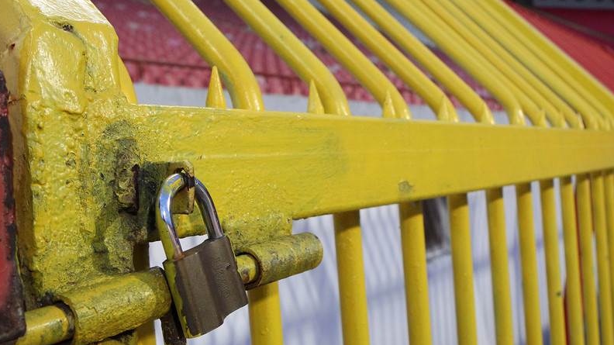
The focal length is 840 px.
In camera coordinates, the padlock shackle at pixel [167, 213] has a depth of 15.1 inches.
In camera coordinates, the point at [114, 243] has a depth of 15.4 inches.
In camera coordinates, the brass padlock has a depth of 15.4 inches.
In camera coordinates, the point at [408, 184] has a depth of 21.5 inches.
In camera coordinates, the point at [35, 94] has a depth of 14.6 inches.
In camera coordinates, the point at [127, 193] has a depth of 15.5 inches.
Measured point to point, the padlock shackle at pixel [167, 213] and the point at [35, 94] are 3.1 inches apart.
The Euclidean distance from the brass padlock at pixel [199, 263] to the point at [408, 184] measures 7.4 inches.
